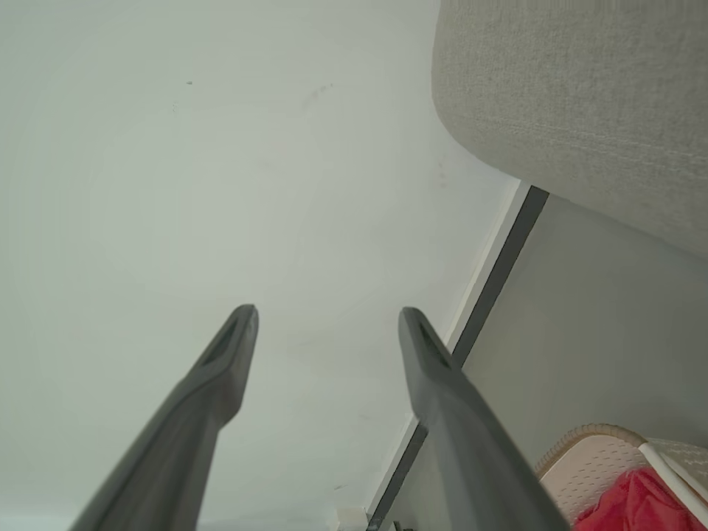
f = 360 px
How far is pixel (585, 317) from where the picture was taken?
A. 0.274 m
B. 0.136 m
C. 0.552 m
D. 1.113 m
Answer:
C. 0.552 m
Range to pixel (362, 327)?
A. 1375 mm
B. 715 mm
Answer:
B. 715 mm
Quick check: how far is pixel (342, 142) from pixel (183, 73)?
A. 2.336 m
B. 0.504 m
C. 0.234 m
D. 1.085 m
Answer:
C. 0.234 m
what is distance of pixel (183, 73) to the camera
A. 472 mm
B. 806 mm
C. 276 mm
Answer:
A. 472 mm
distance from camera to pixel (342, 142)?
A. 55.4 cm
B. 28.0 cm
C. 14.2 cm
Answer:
A. 55.4 cm
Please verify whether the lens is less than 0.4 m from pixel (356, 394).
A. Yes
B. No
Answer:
B. No
